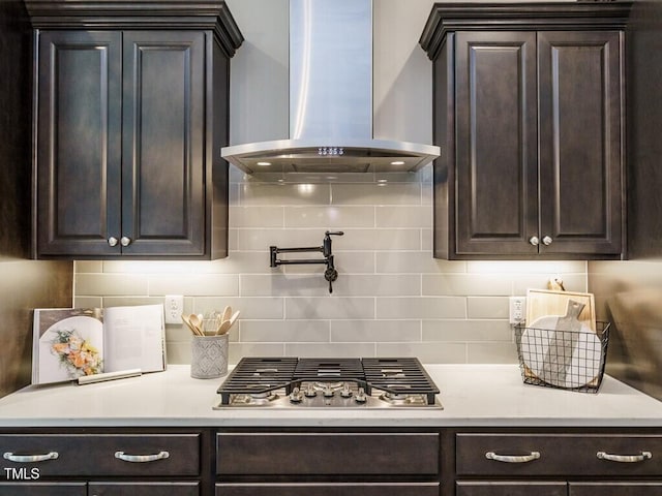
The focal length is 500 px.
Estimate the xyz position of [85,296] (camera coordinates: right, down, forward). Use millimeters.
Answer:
(-1101, 216, 2244)

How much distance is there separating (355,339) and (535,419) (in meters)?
0.88

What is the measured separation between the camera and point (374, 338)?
226 centimetres

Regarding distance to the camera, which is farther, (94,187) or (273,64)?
(273,64)

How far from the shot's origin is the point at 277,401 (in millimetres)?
1704

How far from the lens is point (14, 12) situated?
1.83m

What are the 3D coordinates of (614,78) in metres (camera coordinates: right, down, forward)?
(1.08, -0.65, 1.91)

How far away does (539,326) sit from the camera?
195cm

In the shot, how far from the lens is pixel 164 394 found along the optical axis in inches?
71.1

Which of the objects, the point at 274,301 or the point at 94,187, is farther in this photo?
the point at 274,301

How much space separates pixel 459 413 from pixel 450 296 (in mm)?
736

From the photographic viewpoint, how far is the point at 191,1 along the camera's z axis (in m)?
1.87

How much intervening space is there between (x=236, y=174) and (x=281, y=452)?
121 centimetres

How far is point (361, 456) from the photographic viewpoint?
1.57 metres

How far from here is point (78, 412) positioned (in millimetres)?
1605

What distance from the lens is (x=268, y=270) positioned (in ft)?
7.40

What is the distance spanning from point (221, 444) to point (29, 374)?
901 mm

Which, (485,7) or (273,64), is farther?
(273,64)

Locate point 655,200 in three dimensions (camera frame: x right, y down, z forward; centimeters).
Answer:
(114, -17, 176)

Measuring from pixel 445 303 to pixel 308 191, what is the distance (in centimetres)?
79

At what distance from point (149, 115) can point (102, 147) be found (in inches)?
8.5
